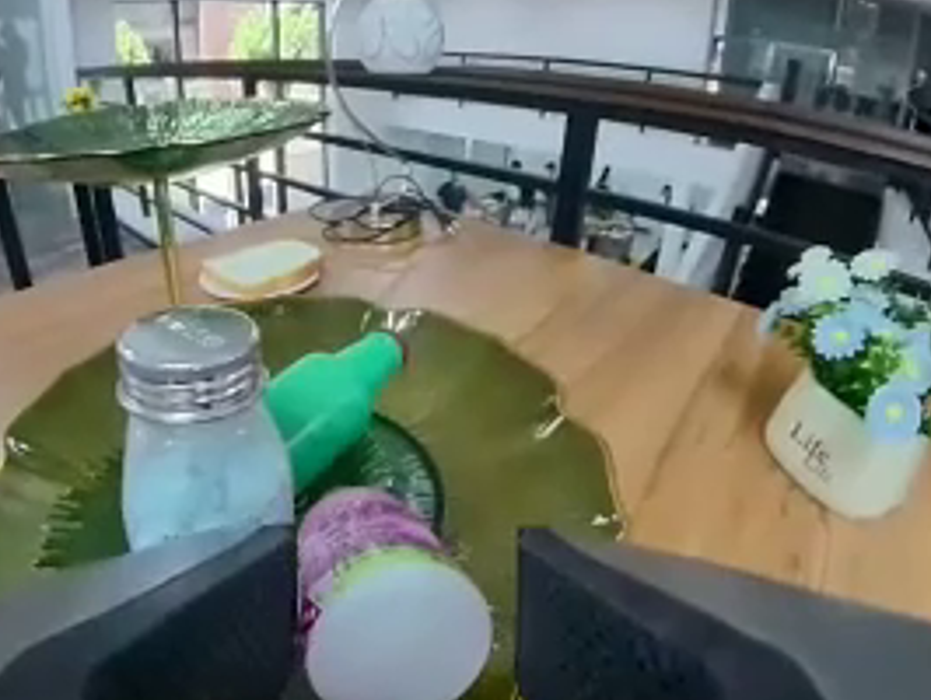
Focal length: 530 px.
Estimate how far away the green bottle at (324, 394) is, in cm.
18.4
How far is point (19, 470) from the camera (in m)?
0.145
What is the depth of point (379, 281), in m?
0.664
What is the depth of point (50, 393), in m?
0.175
